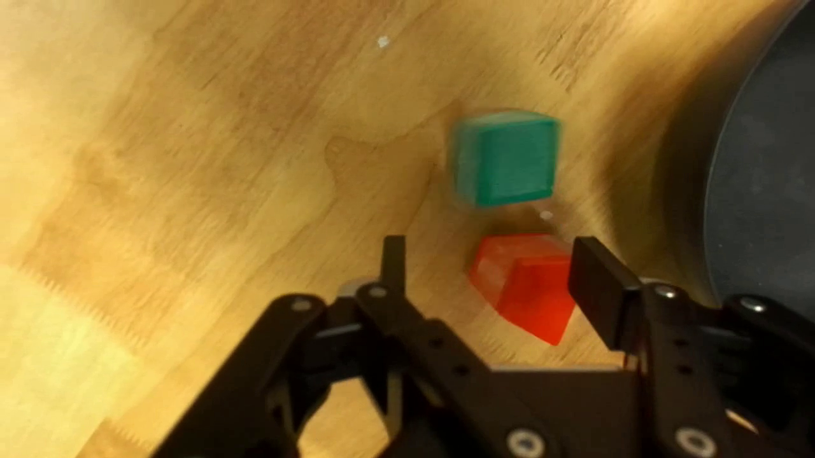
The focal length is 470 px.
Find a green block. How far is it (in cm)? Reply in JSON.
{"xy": [517, 158], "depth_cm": 17.1}
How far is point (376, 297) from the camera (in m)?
0.120
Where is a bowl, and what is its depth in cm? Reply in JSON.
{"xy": [765, 179], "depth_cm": 21.2}
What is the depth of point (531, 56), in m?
0.197
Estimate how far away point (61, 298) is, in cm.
21.5
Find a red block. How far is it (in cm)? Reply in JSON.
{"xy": [534, 293], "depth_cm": 17.8}
